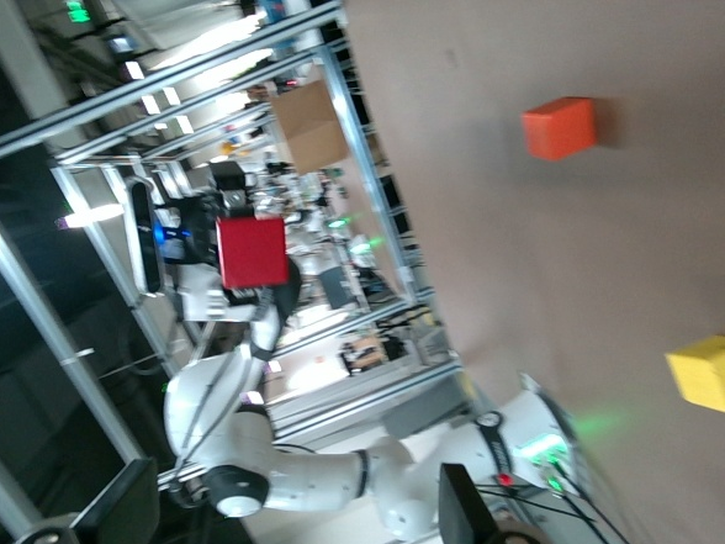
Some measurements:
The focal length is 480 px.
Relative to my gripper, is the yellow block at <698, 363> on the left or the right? right
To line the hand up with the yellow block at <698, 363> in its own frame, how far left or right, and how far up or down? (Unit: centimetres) 33.1 to the right, 2.6 down
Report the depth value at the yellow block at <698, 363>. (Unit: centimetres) 41.2
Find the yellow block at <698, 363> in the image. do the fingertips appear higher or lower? lower
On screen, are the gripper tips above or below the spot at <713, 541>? above
